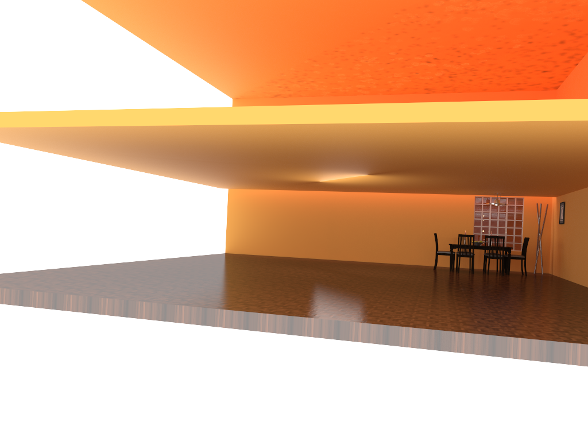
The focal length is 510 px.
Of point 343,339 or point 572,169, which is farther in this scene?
point 572,169

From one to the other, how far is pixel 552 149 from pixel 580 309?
196 cm

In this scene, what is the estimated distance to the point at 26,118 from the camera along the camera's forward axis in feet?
17.6

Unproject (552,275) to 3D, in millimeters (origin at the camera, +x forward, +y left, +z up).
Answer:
(10912, -5543, -1187)

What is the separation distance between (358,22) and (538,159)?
3.92 meters

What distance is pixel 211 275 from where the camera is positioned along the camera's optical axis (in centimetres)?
774

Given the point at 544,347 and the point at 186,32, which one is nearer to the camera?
the point at 544,347

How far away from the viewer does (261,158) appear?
6.98m

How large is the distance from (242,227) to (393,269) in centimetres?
469

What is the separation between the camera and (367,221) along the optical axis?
12750 mm

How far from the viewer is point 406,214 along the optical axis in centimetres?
1250

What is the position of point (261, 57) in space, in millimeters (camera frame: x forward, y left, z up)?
(10324, 658, 3301)

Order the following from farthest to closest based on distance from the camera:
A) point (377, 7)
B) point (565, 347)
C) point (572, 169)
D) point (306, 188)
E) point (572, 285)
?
1. point (306, 188)
2. point (572, 285)
3. point (377, 7)
4. point (572, 169)
5. point (565, 347)

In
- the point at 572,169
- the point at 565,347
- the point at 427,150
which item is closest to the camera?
the point at 565,347

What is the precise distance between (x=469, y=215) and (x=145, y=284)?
27.6 feet

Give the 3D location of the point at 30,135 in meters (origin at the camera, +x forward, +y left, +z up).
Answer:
(5.94, 3.07, 0.99)

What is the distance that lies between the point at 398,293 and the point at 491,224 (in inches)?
253

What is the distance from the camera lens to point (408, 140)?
5.12m

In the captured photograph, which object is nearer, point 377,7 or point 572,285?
point 377,7

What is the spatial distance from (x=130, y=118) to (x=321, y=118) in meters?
1.94

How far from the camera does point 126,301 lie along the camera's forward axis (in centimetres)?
499

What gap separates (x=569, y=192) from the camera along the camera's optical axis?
9.88 meters

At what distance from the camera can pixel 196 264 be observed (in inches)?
380
